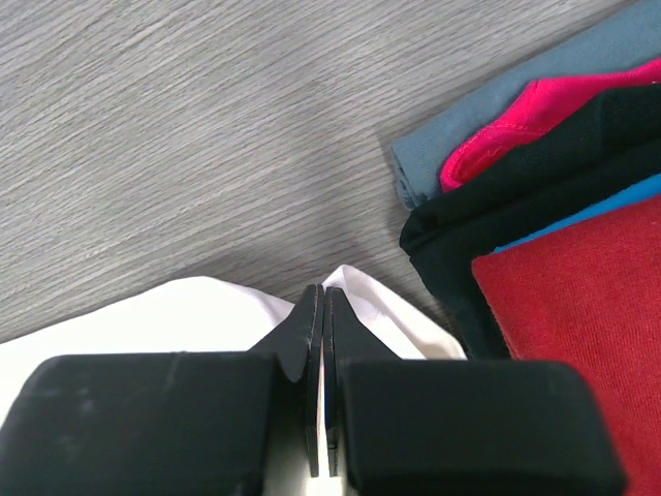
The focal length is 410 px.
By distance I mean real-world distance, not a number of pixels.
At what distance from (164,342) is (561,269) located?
19.8cm

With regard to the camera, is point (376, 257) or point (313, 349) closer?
point (313, 349)

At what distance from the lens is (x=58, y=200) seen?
22.0 cm

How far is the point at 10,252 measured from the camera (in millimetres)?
233

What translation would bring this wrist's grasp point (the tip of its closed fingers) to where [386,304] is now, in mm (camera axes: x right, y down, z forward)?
(28, 8, 37)

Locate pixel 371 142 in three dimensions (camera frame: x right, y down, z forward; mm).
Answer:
(18, -48, 183)

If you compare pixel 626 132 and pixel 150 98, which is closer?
pixel 626 132

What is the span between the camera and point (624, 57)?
0.139 meters

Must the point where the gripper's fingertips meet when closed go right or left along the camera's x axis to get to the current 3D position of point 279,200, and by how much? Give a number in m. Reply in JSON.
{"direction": "left", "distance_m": 0.023}

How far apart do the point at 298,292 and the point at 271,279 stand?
0.016m

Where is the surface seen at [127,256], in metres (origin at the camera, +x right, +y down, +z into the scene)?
(-0.112, 0.005, 0.219)

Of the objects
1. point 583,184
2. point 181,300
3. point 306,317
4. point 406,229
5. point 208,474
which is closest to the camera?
point 208,474

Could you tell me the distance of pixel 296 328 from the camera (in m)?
0.098

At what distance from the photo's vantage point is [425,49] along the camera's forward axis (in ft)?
0.562

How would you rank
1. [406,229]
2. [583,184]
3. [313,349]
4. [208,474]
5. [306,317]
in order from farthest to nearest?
1. [406,229]
2. [583,184]
3. [306,317]
4. [313,349]
5. [208,474]

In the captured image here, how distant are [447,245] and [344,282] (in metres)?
0.055

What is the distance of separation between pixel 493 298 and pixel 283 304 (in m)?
0.117

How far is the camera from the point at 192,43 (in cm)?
18.9

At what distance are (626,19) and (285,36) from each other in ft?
0.430

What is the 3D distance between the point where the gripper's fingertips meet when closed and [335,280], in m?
0.039

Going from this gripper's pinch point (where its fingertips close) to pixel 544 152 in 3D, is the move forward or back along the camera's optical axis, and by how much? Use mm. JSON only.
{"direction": "back", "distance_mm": 21}

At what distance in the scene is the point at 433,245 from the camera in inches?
5.97

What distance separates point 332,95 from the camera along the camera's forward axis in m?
0.183

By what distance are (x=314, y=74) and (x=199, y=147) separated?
66 millimetres

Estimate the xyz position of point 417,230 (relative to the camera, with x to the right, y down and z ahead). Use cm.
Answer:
(3.4, -0.7, 16.2)

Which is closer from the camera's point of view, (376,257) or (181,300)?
(376,257)

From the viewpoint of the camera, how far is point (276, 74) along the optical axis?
0.185m
